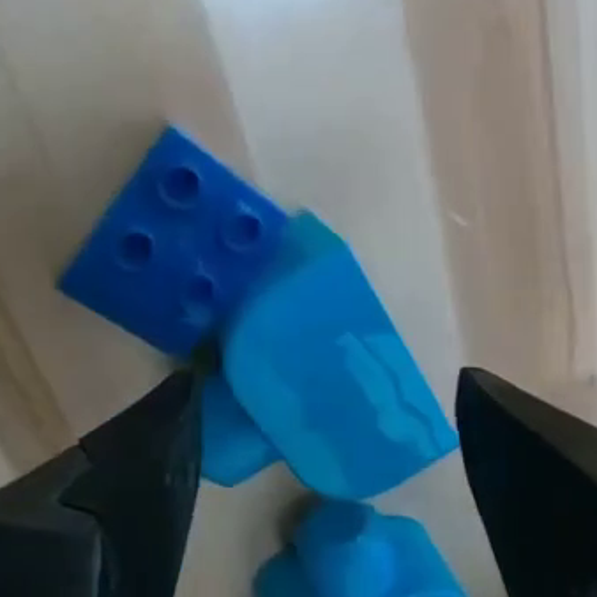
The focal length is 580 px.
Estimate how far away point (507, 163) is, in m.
0.150
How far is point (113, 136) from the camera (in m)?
0.130
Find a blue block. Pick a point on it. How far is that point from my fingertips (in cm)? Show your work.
Where the fingertips would meet: pixel (325, 398), depth ≈ 10.9 cm
Blue block: pixel (181, 246), depth ≈ 12.2 cm
Forward = object depth - fingertip depth = 12.2 - 10.9 = 1.3 cm
Right of the fingertips ≈ -2.9 cm
Down from the fingertips ≈ -3.0 cm
Straight-line distance = sqrt(forward^2 + right^2 + down^2) = sqrt(1.3^2 + (-2.9)^2 + (-3.0)^2) = 4.4 cm
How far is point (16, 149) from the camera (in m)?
0.127
